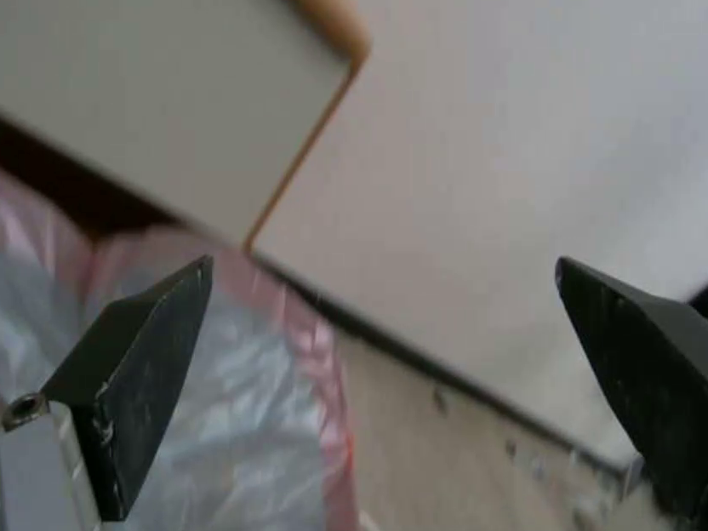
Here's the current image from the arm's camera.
Operator: Range to the spot at pixel (459, 399)? Round it. Say it as you would aloud.
Robot: one hundred twenty-eight centimetres
Operator: Range to the spot at pixel (462, 429)? Round it. Say it as you would aloud.
Robot: one hundred twenty centimetres
Operator: Range to the spot at pixel (212, 111)? Round it. Say it as you would aloud.
Robot: twenty-seven centimetres
